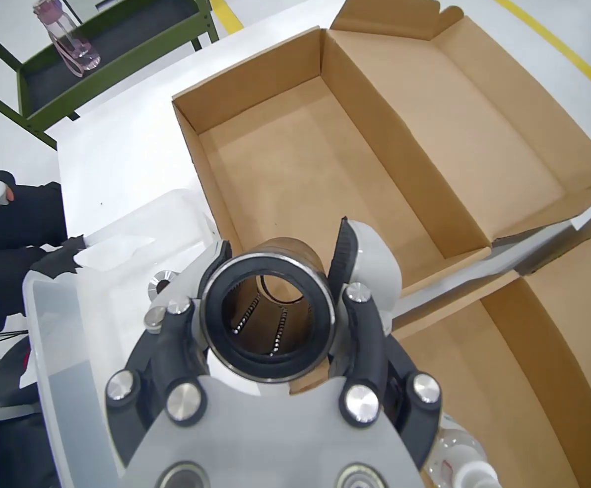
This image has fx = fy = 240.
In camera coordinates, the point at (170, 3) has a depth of 70.8 cm.
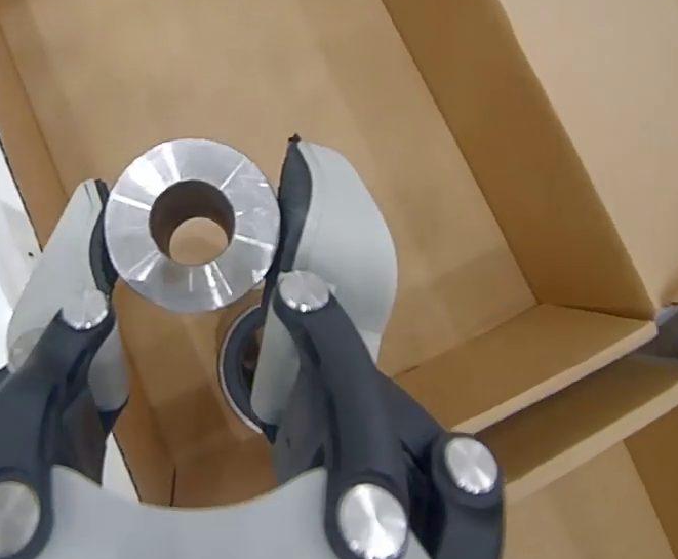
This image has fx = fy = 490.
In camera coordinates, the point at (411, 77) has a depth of 26.6 cm.
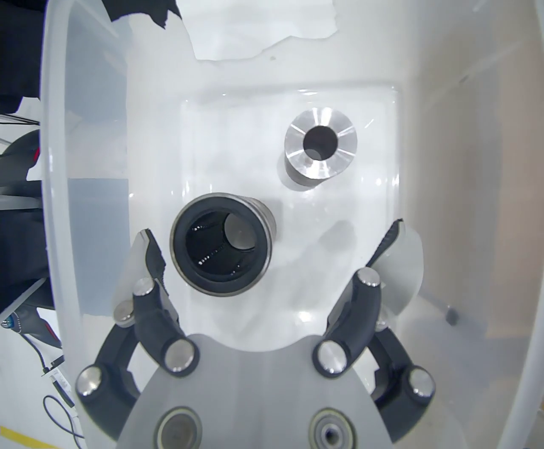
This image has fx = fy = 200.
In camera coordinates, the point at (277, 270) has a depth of 16.8 cm.
